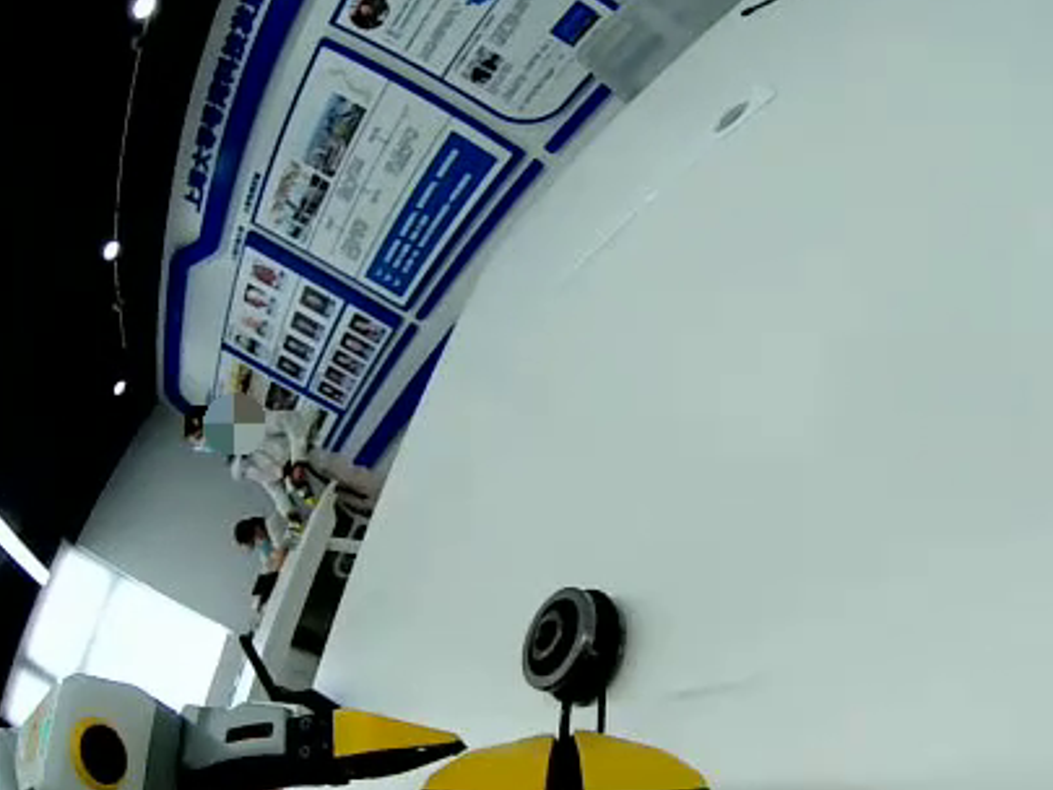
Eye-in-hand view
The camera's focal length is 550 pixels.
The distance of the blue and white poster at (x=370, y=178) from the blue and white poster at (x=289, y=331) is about 49 inches.
